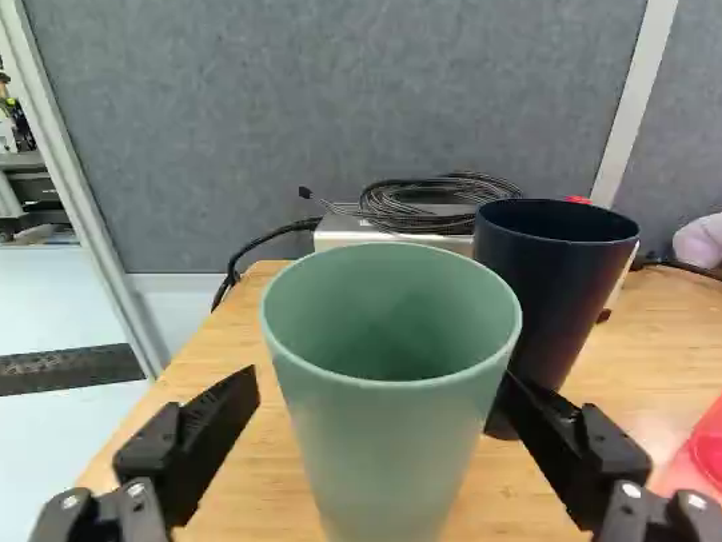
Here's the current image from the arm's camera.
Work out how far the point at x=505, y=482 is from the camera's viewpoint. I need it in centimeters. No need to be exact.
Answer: The camera is 20 cm from the point at x=505, y=482.
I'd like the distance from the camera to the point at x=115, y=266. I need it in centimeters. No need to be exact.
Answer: It's 60 cm away.
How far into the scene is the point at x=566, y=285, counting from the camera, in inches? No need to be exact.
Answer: Somewhere near 6 in.
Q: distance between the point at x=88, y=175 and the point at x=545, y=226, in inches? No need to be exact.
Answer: The distance is about 26 in.
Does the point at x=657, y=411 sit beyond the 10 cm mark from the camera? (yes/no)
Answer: Yes
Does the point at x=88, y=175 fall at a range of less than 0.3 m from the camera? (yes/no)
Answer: No
